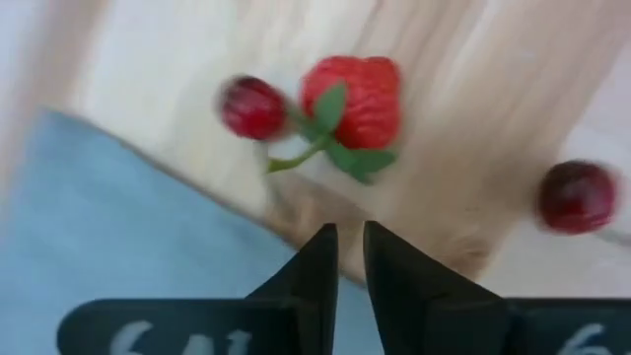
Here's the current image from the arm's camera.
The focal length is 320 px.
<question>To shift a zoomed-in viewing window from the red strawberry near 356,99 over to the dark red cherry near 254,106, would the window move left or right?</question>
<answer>Left.</answer>
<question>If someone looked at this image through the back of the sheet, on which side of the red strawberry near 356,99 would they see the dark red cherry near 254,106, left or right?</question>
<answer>Right.</answer>
